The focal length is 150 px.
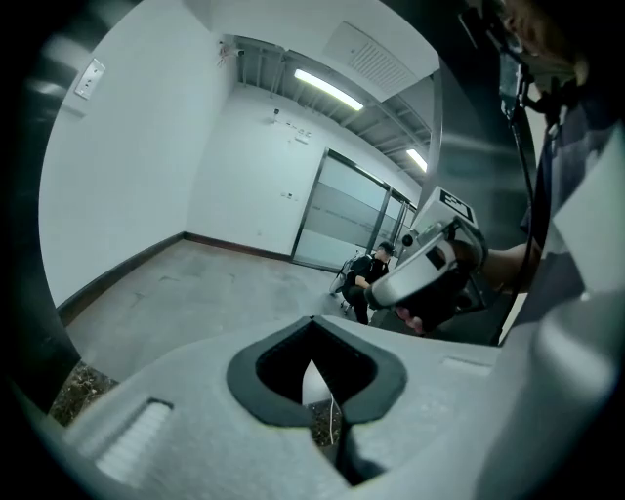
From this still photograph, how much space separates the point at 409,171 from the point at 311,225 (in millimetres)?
3254

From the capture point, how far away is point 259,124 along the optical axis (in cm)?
224.1

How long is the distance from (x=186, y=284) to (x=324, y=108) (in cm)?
382.6

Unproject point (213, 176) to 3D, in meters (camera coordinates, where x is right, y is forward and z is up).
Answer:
(-1.795, 2.235, 1.257)

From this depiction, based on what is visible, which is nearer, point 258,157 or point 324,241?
point 258,157

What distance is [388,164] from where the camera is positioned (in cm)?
336.6

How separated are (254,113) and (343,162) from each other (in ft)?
6.85

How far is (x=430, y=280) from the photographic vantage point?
10.3 centimetres

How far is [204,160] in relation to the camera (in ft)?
6.88

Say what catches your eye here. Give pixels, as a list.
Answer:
- person (369, 283)

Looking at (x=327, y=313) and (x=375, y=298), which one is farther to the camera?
(x=327, y=313)

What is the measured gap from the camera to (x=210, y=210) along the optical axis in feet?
7.80

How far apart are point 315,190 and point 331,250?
1.41 metres

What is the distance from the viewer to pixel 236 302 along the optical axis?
1.40 m

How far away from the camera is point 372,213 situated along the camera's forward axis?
3594mm

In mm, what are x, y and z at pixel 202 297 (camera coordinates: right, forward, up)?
(-1104, 1237, -524)

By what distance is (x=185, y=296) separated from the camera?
1131mm

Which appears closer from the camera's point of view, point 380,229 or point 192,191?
point 192,191
